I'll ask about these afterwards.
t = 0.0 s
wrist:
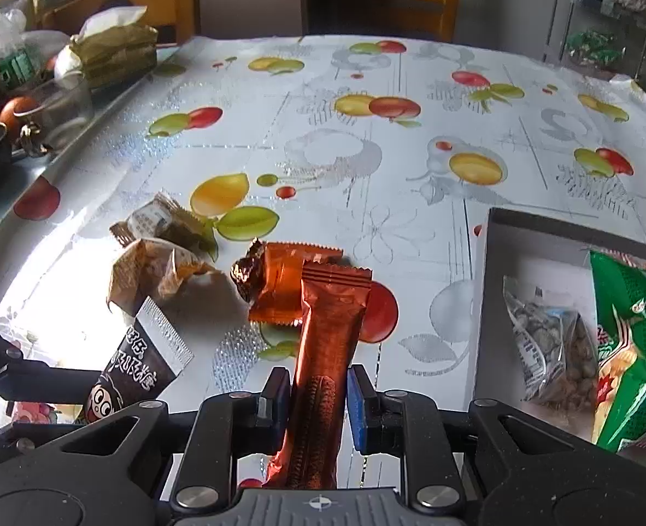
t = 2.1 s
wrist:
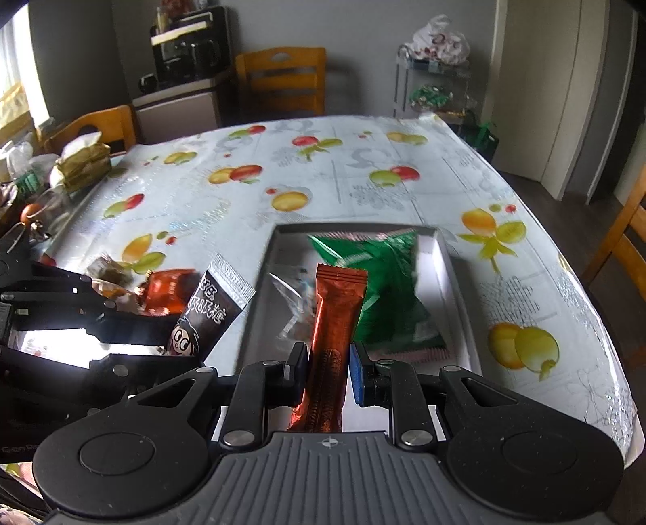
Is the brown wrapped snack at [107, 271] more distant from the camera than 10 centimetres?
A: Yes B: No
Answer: A
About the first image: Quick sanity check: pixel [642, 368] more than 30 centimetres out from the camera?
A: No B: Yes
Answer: A
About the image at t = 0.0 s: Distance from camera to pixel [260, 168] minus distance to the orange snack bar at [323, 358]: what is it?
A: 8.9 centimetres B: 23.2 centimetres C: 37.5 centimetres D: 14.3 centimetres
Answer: B
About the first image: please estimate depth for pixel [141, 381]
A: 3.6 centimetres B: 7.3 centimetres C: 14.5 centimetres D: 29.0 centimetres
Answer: C
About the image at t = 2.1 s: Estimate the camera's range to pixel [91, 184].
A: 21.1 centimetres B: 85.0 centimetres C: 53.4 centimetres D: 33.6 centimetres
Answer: C
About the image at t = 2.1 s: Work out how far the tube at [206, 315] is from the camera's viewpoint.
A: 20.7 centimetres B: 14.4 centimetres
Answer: B
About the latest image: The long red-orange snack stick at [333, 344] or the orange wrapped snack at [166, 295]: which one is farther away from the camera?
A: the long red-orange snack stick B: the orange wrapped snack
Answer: B
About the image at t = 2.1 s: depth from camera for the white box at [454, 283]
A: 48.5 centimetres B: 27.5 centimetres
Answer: B
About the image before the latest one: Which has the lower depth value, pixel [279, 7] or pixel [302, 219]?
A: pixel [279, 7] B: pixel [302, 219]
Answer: B
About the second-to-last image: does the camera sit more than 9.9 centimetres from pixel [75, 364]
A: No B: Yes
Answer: B
